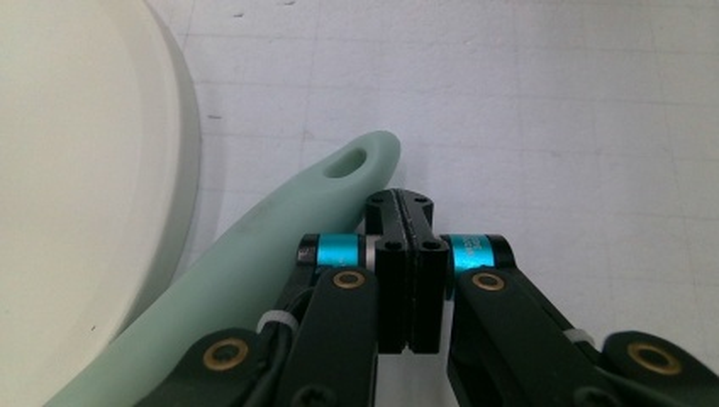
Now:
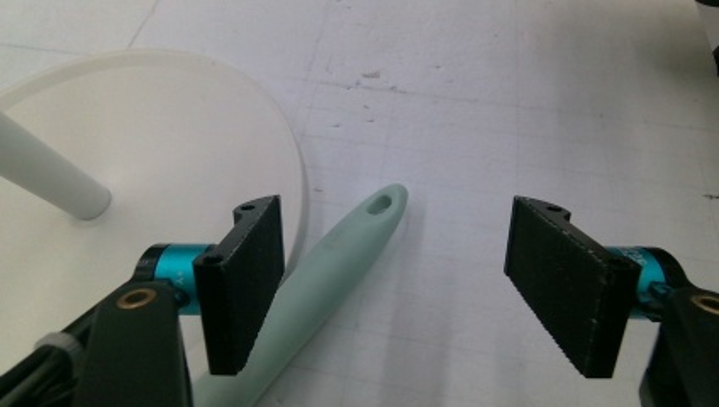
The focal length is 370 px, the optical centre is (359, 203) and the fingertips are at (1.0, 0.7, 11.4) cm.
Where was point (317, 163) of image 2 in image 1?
[212, 76]
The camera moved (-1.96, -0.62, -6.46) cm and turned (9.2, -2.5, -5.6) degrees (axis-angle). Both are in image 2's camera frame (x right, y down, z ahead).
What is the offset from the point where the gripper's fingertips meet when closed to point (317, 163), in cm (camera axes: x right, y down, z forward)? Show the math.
Same point in image 1: (212, 76)
Lens distortion: small
Without the rotation = (212, 76) rotated by (-9.2, 2.5, 5.6) degrees = (246, 129)
Disparity in x = 246 - 317 = -71 px
Pixels from centre = 246 - 359 = -113 px
Depth = (focal length · move right - pixels from centre · move ahead) / disparity = (370 · (-1.96) - (-113) · (-6.46)) / (-71) = (-725.2 - 729.98) / (-71) = -1455.18 / (-71) = 20.5 cm
Right of the camera = (x - centre x) · depth / focal length = (317 - 359) · 20.5 / 370 = -2.3 cm
Down from the camera = (y - centre y) · depth / focal length = (163 - 203) · 20.5 / 370 = -2.2 cm
Offset = (right, down, depth) - fingertips = (-2.3, -2.2, 20.5) - (1.0, 0.7, 11.4) = (-3.3, -2.9, 9.1) cm
If I closed now, would that point be between the fingertips? no
